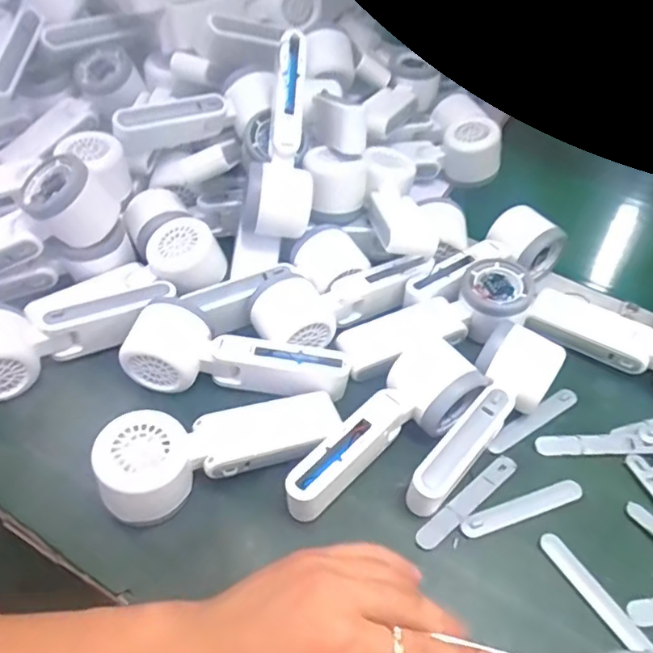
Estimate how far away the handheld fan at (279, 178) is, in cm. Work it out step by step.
Endpoints: (299, 31), (264, 237)
Physical size ≈ 17.7 cm
Size in the image = √((299 − 264)² + (237 − 31)²) = 209 px
Focal length ≈ 560 px
Depth = focal length × physical size / size in the image = 560 × 17.7 / 209 = 47.4 cm
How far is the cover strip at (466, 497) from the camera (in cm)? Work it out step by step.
Endpoints: (419, 546), (511, 458)
Physical size ≈ 8.9 cm
Size in the image = √((511 − 419)² + (546 − 458)²) = 127 px
Depth = focal length × physical size / size in the image = 560 × 8.9 / 127 = 39.2 cm
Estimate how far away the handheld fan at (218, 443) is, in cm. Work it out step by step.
Endpoints: (100, 496), (325, 392)
Physical size ≈ 16.8 cm
Size in the image = √((325 − 100)² + (496 − 392)²) = 248 px
Depth = focal length × physical size / size in the image = 560 × 16.8 / 248 = 37.9 cm
